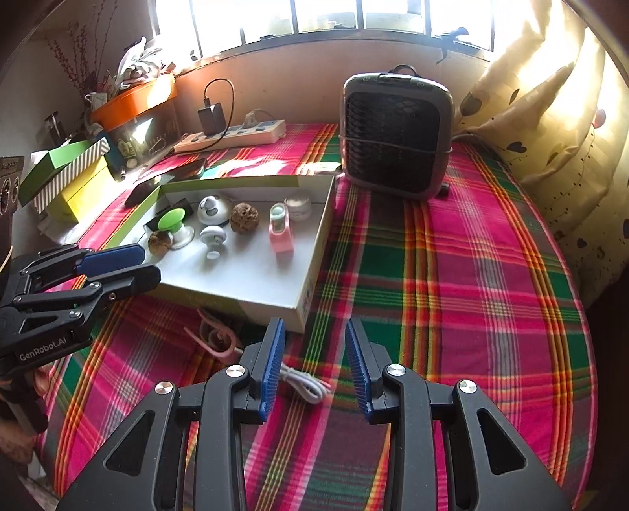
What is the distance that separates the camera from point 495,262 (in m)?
0.181

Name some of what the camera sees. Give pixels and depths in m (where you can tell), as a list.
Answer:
- plaid cloth (451, 275): 0.180 m
- white cable (302, 383)

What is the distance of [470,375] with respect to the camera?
0.408 ft

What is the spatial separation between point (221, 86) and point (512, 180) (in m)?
0.676

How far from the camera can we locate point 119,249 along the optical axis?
0.458 feet

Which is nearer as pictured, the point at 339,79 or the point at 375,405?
the point at 375,405

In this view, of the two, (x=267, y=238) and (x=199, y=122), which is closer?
(x=267, y=238)

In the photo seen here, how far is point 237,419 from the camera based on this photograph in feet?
0.201

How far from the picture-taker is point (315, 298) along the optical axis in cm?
18.0

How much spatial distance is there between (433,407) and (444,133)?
215 mm

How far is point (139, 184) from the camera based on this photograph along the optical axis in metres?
0.360

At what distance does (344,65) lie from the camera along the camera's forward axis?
373 millimetres

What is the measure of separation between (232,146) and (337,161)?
22.9cm

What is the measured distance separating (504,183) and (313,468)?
421 mm

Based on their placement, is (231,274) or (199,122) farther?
(199,122)

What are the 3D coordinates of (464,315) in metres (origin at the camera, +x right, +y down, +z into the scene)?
(0.115, 0.039, 0.154)

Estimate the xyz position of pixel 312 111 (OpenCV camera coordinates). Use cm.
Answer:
(0.0, -34.5, 47.3)

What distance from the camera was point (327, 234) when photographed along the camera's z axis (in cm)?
21.4
